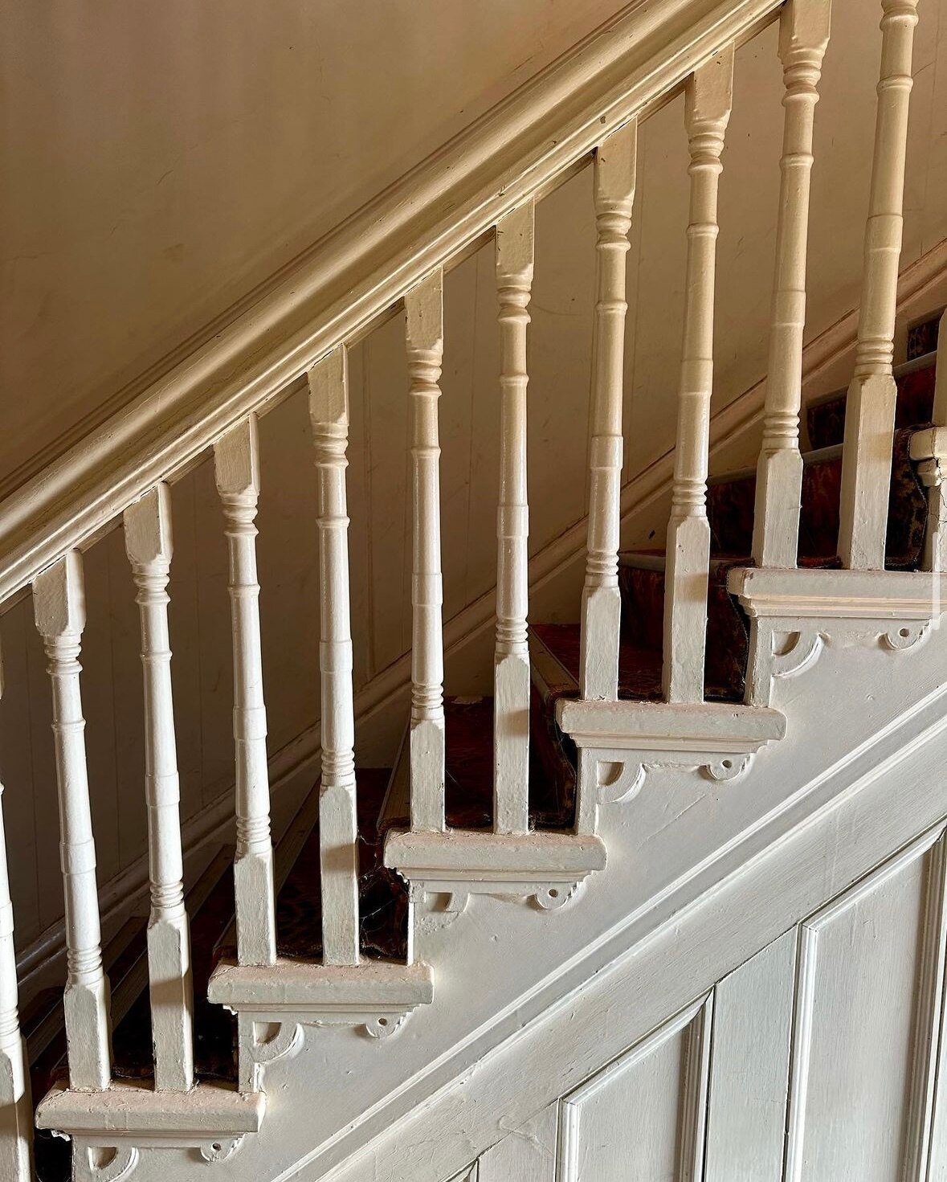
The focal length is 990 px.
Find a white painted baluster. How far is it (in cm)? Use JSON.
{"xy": [696, 386], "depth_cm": 130.6}
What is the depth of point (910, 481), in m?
1.366
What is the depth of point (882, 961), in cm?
153.0
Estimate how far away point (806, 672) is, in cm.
137.2
